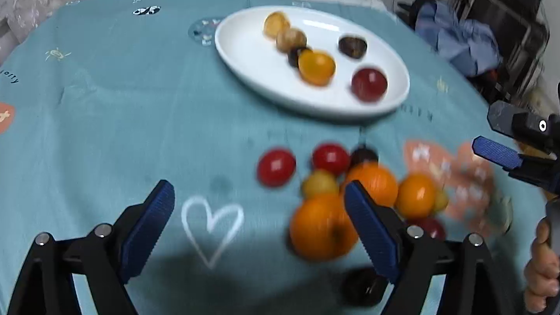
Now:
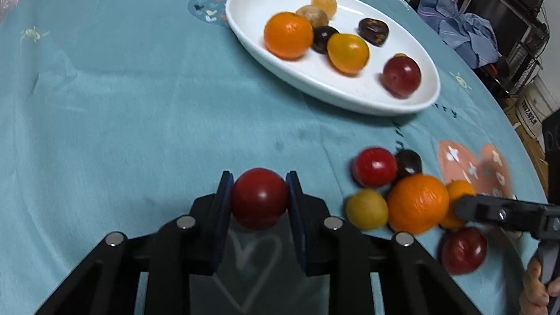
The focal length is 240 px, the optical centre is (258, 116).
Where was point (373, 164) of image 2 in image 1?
[327, 156]
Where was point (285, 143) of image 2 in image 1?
[256, 142]
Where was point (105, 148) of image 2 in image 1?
[117, 143]
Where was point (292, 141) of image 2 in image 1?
[261, 141]
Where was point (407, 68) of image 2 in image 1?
[371, 78]
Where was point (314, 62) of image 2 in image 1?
[287, 76]
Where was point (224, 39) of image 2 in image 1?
[214, 60]
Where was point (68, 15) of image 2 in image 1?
[86, 39]
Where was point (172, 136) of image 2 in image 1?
[169, 135]
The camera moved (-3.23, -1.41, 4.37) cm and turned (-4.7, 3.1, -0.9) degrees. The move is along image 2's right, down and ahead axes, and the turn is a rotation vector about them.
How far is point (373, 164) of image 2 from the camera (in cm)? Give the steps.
Same point in image 1: (327, 156)
Lens distortion: too large to triangulate
Depth by eye ≈ 13.9 cm
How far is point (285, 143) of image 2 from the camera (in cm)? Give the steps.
Same point in image 1: (256, 142)
Lens distortion: small
Without the rotation = (256, 142) rotated by (4.7, -3.1, 0.9) degrees = (243, 122)
Disparity in x = 243 − 285 = -42 px
Pixels from centre = 243 − 258 = -15 px
Depth = (focal length × move right − pixels from centre × move ahead) / disparity = (240 × (-3.23) − (-15) × 4.37) / (-42) = (-775.2 − (-65.55)) / (-42) = -709.65 / (-42) = 16.9 cm
